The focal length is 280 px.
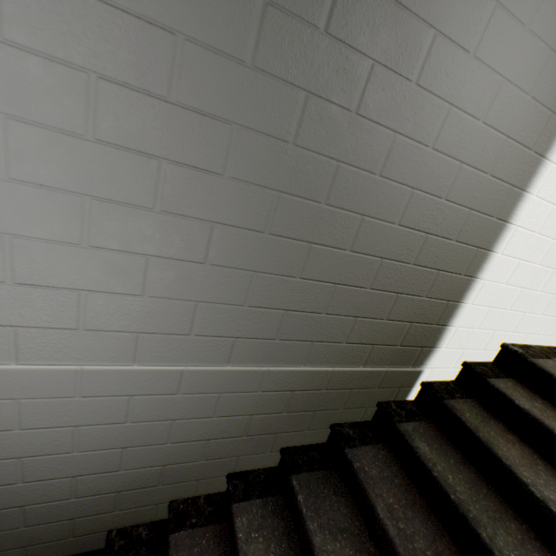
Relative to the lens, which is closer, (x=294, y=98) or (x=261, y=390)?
(x=294, y=98)

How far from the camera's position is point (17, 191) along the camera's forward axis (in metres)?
0.81

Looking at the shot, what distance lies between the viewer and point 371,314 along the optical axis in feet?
4.85

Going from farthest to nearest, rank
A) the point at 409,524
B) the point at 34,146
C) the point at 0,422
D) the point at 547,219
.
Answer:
the point at 547,219 → the point at 409,524 → the point at 0,422 → the point at 34,146

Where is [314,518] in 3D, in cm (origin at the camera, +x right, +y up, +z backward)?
(19, -123, -142)

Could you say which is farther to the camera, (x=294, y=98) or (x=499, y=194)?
(x=499, y=194)

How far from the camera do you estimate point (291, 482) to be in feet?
5.12

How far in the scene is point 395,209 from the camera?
4.09 ft

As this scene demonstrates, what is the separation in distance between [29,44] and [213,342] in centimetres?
108

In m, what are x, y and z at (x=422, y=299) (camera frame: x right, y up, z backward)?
(0.81, -0.12, -1.56)

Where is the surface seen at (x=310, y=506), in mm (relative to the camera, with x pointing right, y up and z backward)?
(172, -1202, -1465)

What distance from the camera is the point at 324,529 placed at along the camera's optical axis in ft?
4.54

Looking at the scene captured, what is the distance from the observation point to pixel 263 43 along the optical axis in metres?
0.84

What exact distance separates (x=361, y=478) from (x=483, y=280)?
1325 mm

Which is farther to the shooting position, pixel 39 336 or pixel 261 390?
pixel 261 390

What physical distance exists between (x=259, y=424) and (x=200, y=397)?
43 centimetres

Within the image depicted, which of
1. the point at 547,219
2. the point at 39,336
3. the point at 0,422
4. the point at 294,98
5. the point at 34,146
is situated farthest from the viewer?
the point at 547,219

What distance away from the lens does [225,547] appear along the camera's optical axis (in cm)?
149

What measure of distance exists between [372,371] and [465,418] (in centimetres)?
61

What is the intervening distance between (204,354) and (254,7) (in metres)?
1.24

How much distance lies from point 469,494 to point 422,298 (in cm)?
100

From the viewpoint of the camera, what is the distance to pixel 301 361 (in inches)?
57.8

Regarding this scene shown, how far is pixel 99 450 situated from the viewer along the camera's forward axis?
1.30 m
